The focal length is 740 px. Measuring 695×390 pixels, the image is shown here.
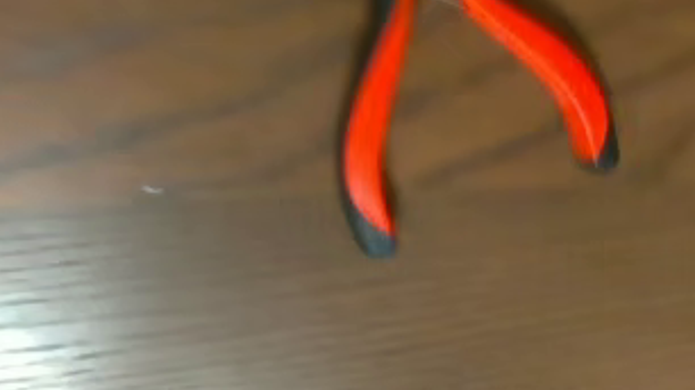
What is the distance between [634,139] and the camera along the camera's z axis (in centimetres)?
22.3

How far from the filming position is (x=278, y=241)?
0.215 m

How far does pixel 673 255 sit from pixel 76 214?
0.183 meters

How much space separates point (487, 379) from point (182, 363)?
96 millimetres

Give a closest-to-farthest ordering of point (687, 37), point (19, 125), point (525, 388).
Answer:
point (19, 125) → point (687, 37) → point (525, 388)

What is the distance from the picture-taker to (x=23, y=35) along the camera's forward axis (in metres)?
0.191

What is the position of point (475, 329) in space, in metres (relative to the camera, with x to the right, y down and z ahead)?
(0.040, 0.043, 0.231)

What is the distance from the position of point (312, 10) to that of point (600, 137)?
3.46 inches

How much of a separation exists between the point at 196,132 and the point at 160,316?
2.20 inches

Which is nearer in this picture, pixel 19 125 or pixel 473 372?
pixel 19 125

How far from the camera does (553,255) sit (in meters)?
0.229

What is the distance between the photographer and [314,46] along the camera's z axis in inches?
7.97

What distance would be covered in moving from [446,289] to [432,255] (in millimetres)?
12

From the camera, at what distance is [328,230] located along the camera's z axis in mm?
216

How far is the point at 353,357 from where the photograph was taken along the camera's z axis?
0.228 meters

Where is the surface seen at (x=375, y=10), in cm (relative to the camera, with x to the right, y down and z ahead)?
(0.8, -5.0, 20.2)

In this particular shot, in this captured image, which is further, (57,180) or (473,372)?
(473,372)

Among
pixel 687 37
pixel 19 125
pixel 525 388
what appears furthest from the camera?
pixel 525 388

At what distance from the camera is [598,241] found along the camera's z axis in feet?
0.753

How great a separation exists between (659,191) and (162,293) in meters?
0.154

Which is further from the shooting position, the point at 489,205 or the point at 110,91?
the point at 489,205

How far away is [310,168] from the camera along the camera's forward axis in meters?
0.211

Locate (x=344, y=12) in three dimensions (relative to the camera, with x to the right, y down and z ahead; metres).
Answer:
(-0.001, -0.050, 0.201)
